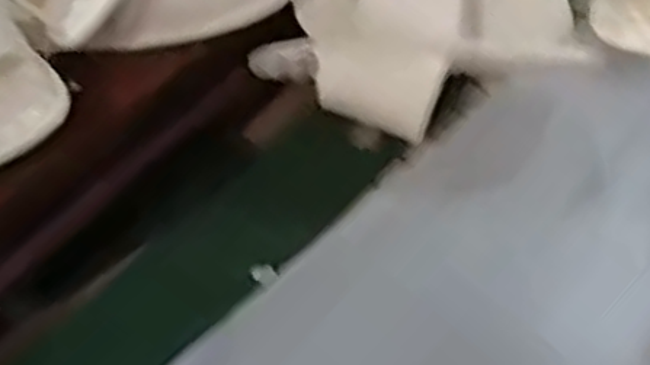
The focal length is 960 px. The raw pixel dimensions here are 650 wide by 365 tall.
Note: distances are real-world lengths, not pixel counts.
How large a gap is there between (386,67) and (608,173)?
170 millimetres

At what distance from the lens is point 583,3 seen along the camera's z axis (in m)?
0.758

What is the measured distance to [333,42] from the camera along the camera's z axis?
24.70 inches

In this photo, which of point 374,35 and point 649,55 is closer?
point 374,35

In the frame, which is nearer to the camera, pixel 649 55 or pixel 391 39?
pixel 391 39

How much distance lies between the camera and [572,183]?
2.114 ft

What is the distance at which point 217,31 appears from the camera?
605mm

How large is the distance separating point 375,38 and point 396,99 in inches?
1.81

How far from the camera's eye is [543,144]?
2.187 ft

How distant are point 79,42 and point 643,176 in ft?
1.226

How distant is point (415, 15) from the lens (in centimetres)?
63.6

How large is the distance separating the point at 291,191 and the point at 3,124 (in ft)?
0.888

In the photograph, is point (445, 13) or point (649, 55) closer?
point (445, 13)

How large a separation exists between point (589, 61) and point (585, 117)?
0.064m

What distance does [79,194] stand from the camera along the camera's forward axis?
56.4 centimetres

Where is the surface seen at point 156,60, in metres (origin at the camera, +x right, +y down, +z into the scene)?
(-0.103, -0.075, 0.593)

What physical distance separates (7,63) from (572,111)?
1.256 ft

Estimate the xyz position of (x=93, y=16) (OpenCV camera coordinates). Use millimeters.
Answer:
(-132, -96, 558)

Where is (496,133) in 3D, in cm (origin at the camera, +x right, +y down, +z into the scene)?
(12.1, -3.5, 66.8)

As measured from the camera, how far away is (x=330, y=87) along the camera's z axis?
0.625m

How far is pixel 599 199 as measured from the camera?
631mm
